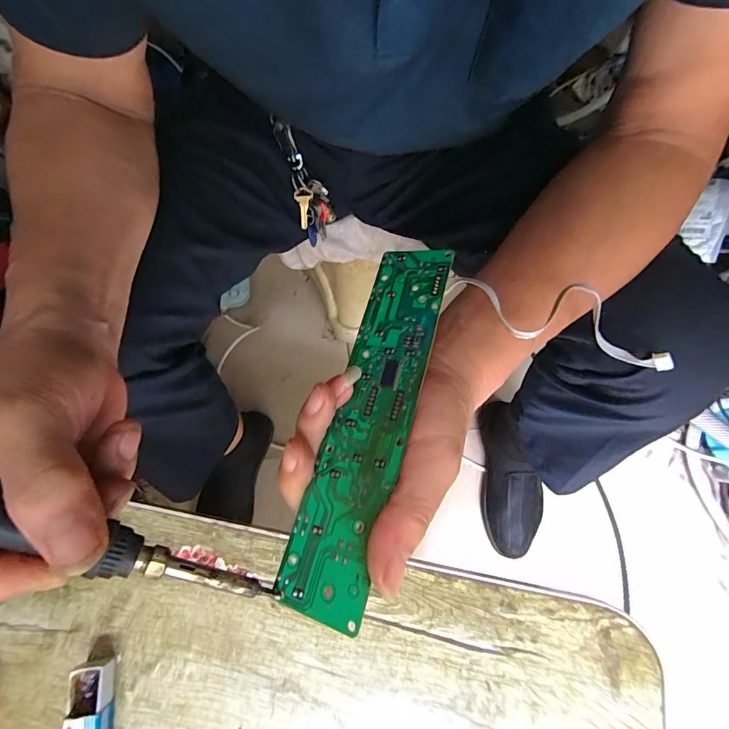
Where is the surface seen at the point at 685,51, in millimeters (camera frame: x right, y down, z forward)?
(183, -181, 236)

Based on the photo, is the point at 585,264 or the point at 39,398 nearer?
the point at 39,398

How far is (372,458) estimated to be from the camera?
0.210m

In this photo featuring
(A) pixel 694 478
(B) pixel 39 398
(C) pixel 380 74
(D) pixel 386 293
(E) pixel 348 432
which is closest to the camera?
(B) pixel 39 398

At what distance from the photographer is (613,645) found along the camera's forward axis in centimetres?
28.1

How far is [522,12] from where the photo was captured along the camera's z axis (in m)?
0.236

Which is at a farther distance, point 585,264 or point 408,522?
point 585,264

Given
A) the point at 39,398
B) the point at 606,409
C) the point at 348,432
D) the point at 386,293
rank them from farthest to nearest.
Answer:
the point at 606,409 → the point at 386,293 → the point at 348,432 → the point at 39,398

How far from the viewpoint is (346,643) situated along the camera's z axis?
27.3 cm

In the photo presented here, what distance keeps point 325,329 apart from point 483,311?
603 mm

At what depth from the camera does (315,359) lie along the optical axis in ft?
2.717

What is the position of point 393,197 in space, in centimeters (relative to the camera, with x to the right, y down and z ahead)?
(3.1, -19.1, 45.9)

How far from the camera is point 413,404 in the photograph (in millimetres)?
215

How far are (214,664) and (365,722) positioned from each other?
10.2 cm

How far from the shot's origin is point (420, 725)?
26.3cm

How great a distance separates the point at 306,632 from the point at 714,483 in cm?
82.2

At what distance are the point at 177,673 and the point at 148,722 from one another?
0.029 meters

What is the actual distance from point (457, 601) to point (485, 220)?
34.4 centimetres

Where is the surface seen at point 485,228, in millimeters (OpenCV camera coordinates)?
(125, -144, 431)

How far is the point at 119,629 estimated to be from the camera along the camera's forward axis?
27.0cm

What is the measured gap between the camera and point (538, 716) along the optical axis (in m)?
0.267

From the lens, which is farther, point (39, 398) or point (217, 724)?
point (217, 724)

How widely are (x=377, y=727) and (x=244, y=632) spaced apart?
0.327ft
